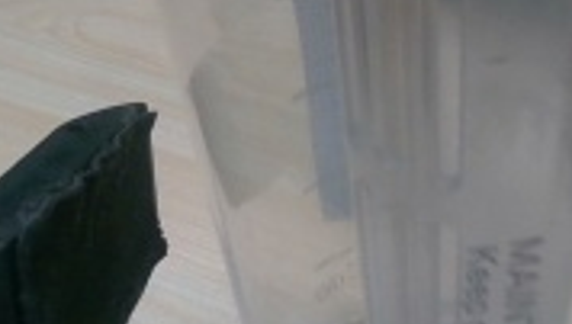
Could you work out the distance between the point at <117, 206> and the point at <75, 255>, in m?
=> About 0.011 meters.
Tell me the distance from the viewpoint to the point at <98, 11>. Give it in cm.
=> Close to 36.2 centimeters.
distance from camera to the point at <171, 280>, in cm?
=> Estimated at 21.0 centimeters.
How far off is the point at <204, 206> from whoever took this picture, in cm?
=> I'd say 23.5 centimeters.
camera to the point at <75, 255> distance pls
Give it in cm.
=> Roughly 7.8 centimeters.
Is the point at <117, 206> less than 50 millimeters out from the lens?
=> nope
